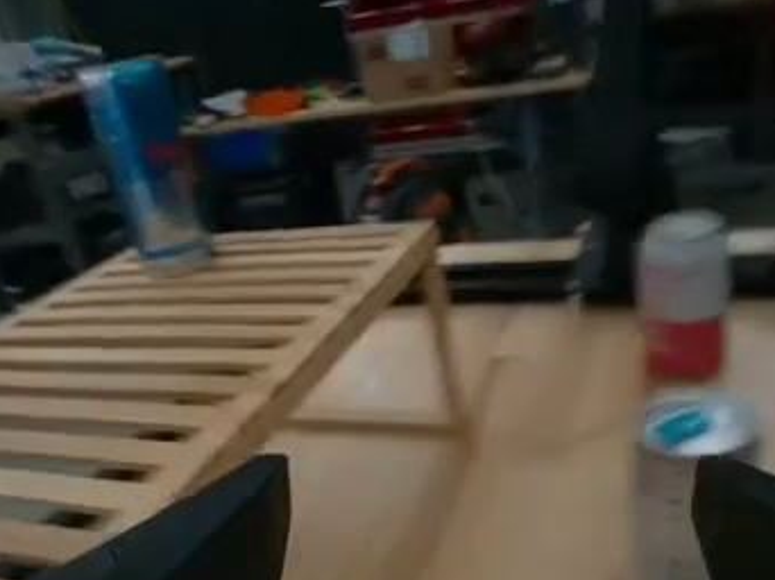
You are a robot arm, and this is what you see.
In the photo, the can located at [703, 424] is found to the right of the gripper.
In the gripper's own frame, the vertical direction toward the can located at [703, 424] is down.
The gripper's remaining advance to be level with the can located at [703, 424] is 18.9 centimeters.
